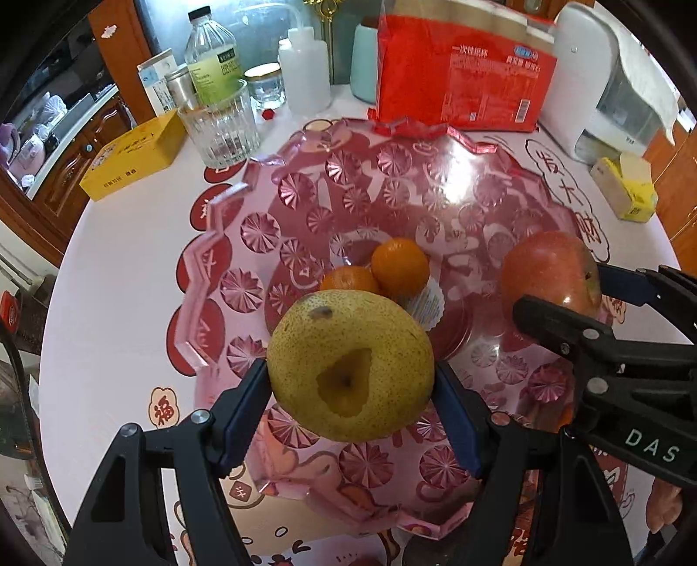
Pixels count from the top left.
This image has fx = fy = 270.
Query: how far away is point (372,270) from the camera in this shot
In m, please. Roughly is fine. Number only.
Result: 0.17
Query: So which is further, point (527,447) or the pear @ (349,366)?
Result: pear @ (349,366)
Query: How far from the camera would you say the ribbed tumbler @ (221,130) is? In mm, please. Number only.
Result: 222
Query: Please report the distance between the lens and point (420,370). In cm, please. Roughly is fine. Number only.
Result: 9
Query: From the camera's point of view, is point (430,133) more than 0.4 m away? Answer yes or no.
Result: No.
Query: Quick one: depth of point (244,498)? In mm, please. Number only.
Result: 141
